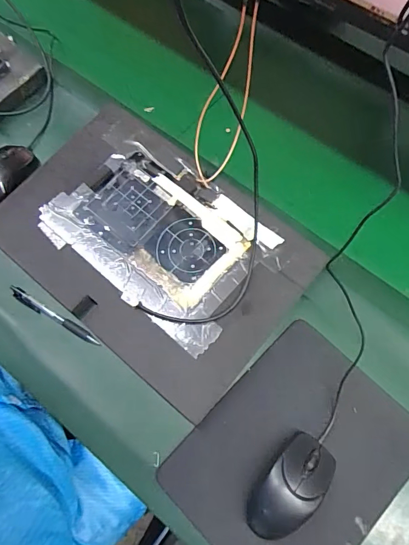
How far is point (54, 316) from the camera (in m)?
0.49
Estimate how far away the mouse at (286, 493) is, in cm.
41.9
